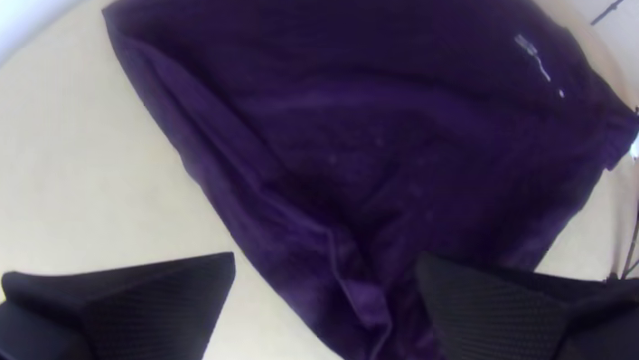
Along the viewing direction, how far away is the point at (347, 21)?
29 cm
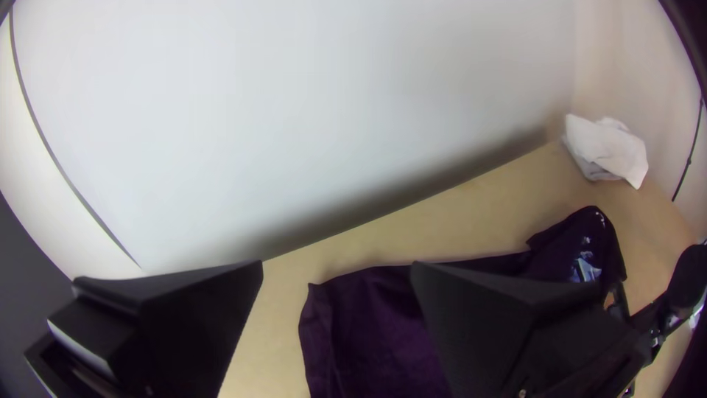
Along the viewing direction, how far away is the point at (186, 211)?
61 cm
